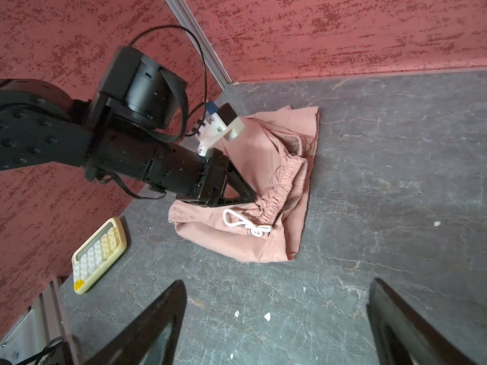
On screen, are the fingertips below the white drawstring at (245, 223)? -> yes
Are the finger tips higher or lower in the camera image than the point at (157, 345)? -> higher
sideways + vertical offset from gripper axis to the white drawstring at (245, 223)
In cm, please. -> 4.1 cm to the left / 12.3 cm down
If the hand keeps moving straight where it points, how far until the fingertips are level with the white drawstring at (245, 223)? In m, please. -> 0.196 m
